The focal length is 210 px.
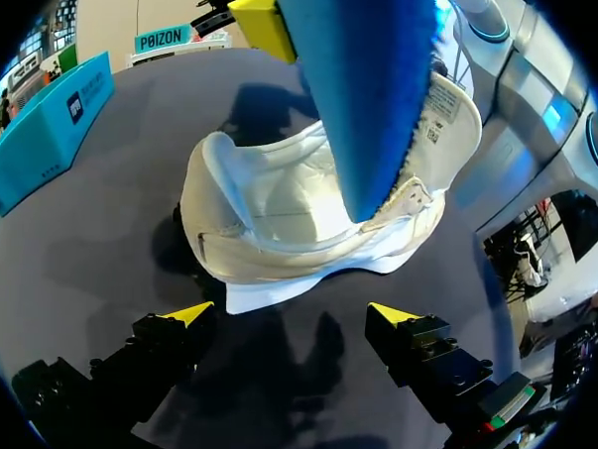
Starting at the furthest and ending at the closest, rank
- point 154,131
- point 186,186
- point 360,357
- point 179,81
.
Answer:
1. point 179,81
2. point 154,131
3. point 360,357
4. point 186,186

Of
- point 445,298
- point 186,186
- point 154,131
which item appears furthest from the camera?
point 154,131

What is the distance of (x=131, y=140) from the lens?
0.745 feet

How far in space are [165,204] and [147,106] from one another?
0.28m

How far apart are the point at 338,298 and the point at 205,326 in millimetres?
124

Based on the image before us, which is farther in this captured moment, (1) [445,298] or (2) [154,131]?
(2) [154,131]

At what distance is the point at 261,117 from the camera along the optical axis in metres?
0.31

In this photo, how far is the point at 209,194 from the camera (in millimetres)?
75

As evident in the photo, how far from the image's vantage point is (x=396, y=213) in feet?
0.36

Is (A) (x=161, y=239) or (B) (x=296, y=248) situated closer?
(B) (x=296, y=248)

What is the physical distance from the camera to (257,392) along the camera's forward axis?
0.12m

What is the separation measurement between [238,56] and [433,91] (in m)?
0.72

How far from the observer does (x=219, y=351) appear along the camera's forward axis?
132 millimetres

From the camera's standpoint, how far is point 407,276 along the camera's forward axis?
205 mm

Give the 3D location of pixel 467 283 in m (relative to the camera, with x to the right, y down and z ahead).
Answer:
(0.242, 0.084, 0.219)

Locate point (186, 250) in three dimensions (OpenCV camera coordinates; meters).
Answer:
(-0.101, 0.023, 0.169)

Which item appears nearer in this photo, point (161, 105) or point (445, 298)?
point (445, 298)

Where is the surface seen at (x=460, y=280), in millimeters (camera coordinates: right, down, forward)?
(224, 77, 219)

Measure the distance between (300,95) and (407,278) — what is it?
39.6cm

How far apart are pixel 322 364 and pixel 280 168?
0.16 meters

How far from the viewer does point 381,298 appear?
0.607 feet

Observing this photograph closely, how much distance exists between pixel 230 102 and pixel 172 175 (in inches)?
7.90

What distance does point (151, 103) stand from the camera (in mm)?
289
